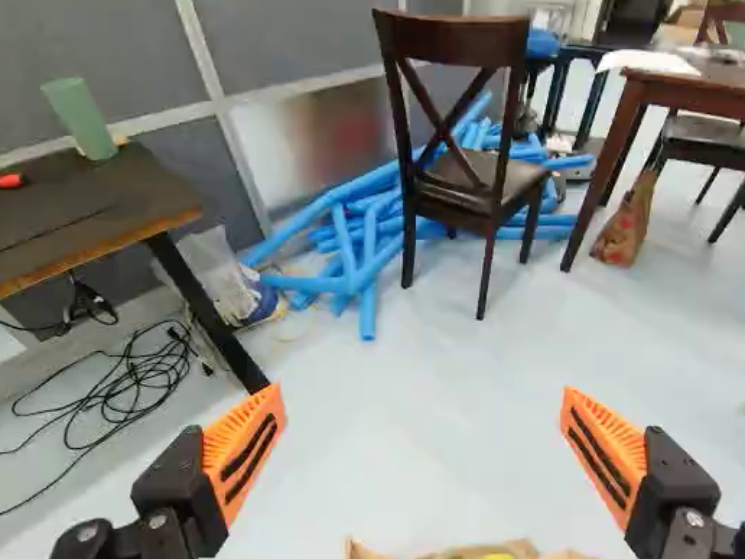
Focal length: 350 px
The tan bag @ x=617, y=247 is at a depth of one hundred fifty-two centimetres.
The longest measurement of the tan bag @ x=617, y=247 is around forty-four centimetres.
